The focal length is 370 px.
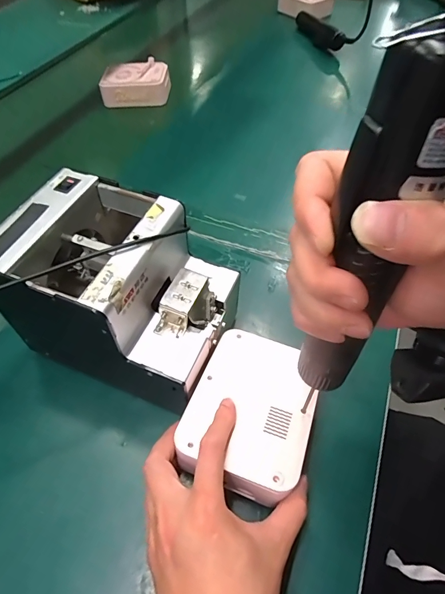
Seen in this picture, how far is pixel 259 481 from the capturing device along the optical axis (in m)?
0.27

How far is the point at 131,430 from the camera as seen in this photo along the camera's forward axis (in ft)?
1.13

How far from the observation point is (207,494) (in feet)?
0.80

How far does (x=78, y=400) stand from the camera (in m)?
0.36

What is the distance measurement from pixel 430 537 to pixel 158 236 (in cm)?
42.0

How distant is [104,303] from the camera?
25.4 centimetres

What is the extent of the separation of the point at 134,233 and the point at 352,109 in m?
0.66

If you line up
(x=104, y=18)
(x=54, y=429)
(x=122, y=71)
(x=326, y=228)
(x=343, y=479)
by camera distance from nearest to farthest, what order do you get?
(x=326, y=228)
(x=343, y=479)
(x=54, y=429)
(x=122, y=71)
(x=104, y=18)

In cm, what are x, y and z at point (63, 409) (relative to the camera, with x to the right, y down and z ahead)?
(-15.2, 10.7, 35.5)

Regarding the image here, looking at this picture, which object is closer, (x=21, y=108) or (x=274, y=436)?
(x=274, y=436)

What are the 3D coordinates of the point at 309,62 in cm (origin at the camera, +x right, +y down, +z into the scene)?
(19.4, -52.6, 83.3)

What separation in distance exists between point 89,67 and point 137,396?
0.89m

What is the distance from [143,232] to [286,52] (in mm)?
825

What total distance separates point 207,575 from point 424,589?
0.24 metres

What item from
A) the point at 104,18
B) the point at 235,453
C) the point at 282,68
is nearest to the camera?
the point at 235,453

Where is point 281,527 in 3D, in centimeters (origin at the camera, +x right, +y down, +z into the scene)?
(4.0, 15.7, 25.3)

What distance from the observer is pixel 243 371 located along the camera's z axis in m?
0.33

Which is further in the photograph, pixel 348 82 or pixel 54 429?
pixel 348 82

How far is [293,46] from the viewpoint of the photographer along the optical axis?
0.88 meters

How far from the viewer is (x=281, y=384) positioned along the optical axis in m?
0.32

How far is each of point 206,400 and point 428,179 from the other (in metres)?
0.24

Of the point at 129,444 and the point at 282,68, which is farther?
the point at 282,68

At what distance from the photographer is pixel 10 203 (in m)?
0.65
